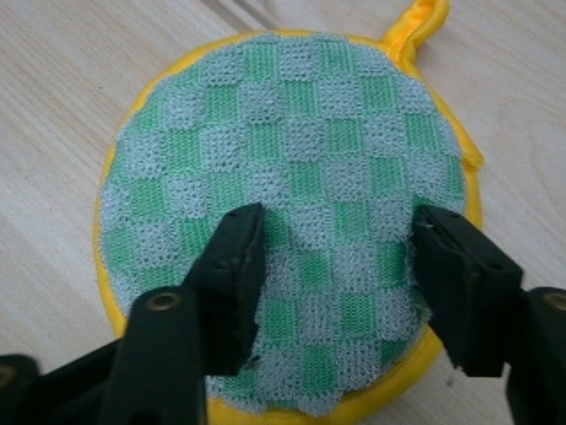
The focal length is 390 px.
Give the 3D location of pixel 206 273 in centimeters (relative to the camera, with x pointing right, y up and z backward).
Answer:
(-1.3, -1.0, -6.7)

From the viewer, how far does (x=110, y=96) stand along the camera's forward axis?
14.3cm

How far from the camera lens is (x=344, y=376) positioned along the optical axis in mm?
96

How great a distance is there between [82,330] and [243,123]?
87 millimetres

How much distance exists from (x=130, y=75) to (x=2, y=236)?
0.071m

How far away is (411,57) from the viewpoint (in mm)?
131

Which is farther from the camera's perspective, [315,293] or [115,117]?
[115,117]

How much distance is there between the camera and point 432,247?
3.05 inches

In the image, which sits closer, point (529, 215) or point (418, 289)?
point (418, 289)

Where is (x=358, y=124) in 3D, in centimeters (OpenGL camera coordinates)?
(2.0, 2.4, -10.2)

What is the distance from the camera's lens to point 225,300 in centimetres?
6.8

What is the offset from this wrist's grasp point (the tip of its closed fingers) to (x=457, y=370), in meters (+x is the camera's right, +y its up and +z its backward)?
(0.040, -0.044, -0.008)

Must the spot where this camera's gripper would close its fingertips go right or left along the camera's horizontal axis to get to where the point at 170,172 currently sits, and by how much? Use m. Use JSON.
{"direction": "left", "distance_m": 0.045}

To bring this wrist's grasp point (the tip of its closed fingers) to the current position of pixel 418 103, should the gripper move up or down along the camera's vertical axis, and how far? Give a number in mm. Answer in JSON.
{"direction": "up", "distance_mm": 37}

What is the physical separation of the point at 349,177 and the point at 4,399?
0.260 feet

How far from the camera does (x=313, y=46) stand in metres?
0.107

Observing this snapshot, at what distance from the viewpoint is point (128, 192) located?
0.336ft

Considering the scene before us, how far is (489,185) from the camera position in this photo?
5.08 inches

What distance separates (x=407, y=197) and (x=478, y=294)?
39mm

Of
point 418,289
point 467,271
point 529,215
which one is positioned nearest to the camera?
point 467,271

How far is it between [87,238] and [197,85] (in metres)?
0.067

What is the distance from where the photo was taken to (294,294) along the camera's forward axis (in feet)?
0.319

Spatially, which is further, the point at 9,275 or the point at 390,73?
the point at 9,275

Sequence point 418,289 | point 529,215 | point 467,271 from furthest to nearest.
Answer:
1. point 529,215
2. point 418,289
3. point 467,271

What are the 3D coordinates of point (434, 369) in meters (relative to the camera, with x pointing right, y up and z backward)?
(0.048, -0.050, -0.120)

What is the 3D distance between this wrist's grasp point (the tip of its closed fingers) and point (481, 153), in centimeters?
6.4
